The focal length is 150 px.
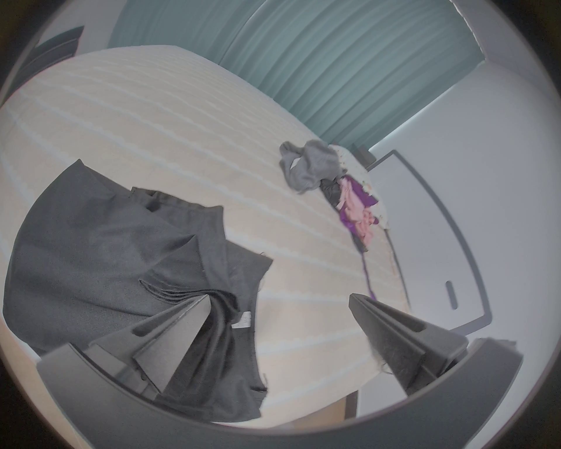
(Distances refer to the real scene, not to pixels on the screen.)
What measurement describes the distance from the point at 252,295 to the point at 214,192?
6.55 inches

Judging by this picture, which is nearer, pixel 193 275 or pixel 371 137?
pixel 193 275

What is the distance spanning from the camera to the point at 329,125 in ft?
4.320

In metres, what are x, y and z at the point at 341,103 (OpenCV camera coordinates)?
(0.577, -1.138, 1.121)

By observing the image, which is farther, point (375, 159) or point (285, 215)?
point (375, 159)

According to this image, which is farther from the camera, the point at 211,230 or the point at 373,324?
the point at 211,230

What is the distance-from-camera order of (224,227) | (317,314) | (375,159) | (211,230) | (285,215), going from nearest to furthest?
(211,230) → (224,227) → (317,314) → (285,215) → (375,159)

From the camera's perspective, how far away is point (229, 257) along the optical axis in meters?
0.187

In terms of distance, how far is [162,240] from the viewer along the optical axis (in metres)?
0.140

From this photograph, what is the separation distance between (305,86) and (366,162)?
3.015 feet

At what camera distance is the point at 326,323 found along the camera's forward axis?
251mm

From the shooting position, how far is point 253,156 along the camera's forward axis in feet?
1.154

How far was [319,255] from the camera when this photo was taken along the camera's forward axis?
338 mm

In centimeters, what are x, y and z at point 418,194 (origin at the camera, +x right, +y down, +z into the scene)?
(97.5, -21.5, 82.4)

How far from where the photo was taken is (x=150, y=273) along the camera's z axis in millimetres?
119

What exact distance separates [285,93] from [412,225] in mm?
1471

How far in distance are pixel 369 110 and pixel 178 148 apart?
1696 mm

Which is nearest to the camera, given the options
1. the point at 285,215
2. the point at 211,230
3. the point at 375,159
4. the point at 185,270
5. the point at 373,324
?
the point at 373,324

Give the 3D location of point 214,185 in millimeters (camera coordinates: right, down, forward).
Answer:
(-110, -67, 239)

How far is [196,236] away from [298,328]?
0.204 m

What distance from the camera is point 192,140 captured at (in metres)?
0.248

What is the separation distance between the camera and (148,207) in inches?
5.64

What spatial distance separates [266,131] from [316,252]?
1.456 ft
